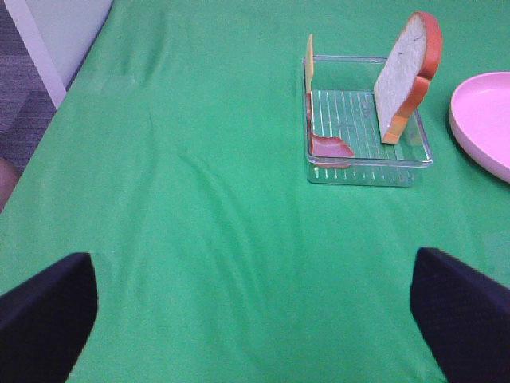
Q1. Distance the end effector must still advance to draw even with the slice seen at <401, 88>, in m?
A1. around 0.361 metres

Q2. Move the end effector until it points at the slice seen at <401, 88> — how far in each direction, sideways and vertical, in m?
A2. right 0.177 metres, up 0.002 metres

